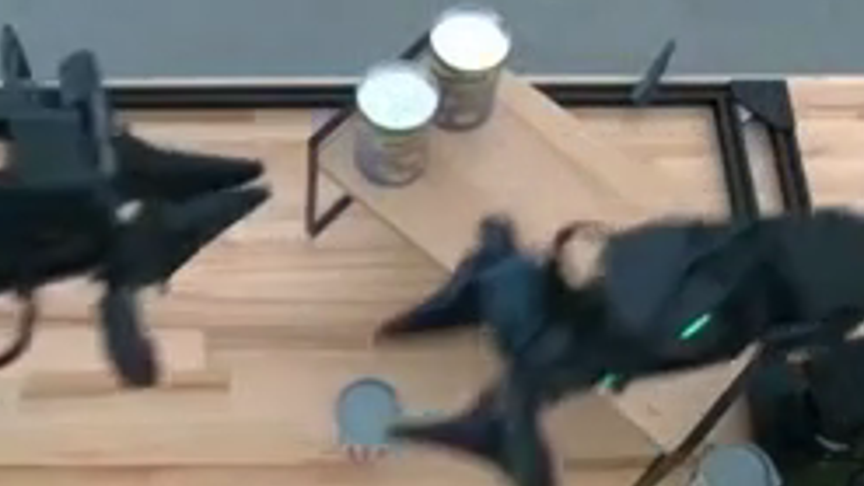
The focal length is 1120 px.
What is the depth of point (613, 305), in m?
0.645
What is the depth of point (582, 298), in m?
0.650
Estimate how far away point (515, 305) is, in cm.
60.6
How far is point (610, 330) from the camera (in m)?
0.638
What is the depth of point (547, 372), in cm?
60.5
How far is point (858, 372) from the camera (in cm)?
89.2
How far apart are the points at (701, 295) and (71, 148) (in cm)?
31.7
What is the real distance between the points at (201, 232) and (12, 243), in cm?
9.9
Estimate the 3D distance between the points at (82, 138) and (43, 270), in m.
0.080
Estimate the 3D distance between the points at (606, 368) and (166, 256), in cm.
26.0
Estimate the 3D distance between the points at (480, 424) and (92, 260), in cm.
23.8
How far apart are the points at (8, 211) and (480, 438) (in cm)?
28.8
